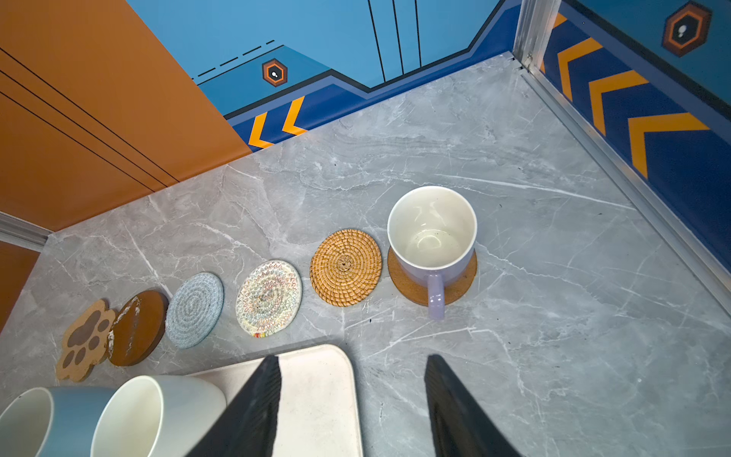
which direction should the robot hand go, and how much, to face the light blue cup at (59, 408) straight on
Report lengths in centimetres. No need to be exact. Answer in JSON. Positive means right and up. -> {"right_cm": -31, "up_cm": -20}
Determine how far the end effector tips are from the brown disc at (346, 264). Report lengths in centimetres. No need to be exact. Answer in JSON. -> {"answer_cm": 27}
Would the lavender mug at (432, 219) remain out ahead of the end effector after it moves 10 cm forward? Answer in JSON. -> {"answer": true}
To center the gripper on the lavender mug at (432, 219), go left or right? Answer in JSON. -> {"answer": "right"}
